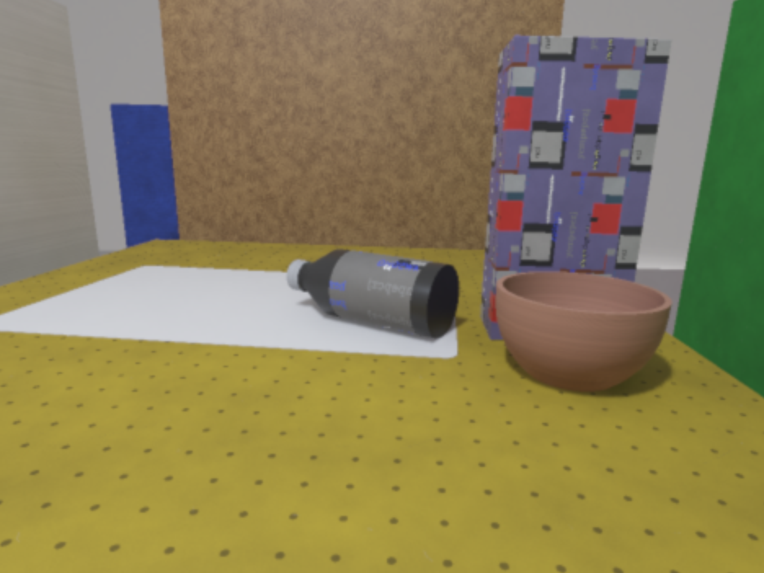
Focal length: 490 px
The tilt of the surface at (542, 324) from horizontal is 87 degrees.
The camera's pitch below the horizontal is 14 degrees.
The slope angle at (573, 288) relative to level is 87 degrees.
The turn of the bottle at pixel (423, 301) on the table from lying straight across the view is 33 degrees.
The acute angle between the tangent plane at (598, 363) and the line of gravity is 21 degrees.
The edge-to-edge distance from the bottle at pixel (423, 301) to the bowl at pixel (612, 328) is 50 millimeters.
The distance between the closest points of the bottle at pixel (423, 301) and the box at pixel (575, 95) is 25 millimeters.
